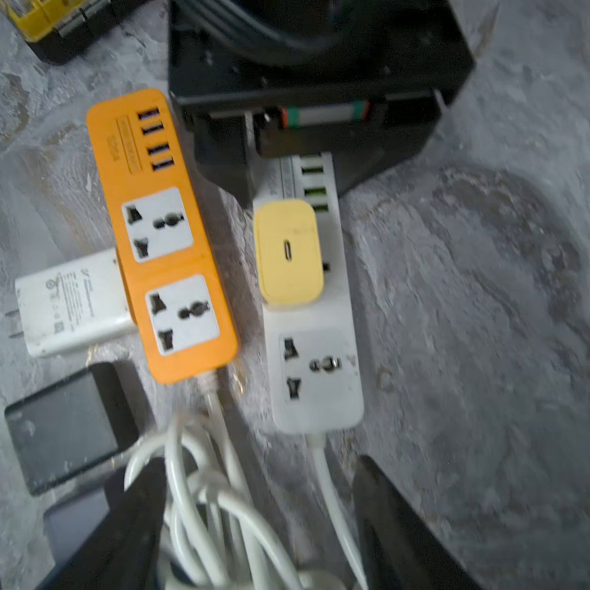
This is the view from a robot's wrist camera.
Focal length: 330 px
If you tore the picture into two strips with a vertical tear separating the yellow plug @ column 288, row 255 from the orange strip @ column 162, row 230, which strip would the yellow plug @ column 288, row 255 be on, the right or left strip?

right

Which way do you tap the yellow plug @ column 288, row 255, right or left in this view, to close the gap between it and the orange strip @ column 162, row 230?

left

